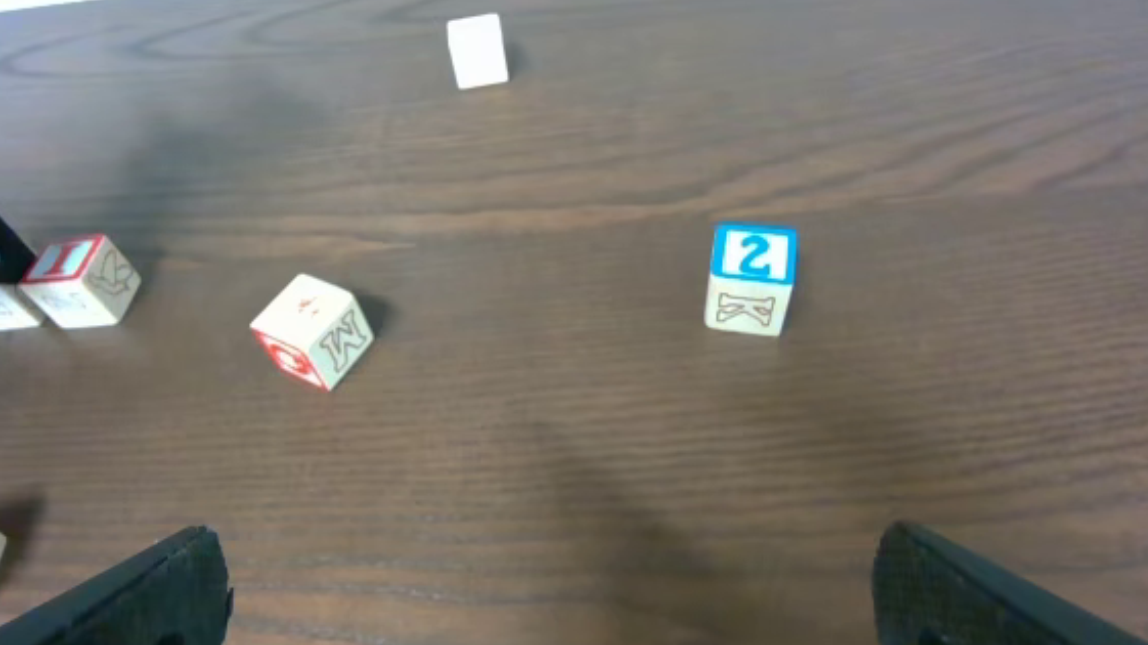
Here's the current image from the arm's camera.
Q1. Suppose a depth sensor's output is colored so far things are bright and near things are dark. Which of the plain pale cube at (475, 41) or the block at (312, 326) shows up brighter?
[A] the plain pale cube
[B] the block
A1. [A] the plain pale cube

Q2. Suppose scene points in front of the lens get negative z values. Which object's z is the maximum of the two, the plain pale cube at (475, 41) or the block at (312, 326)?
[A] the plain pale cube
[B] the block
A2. [B] the block

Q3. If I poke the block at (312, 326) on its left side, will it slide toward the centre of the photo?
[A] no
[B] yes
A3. [B] yes

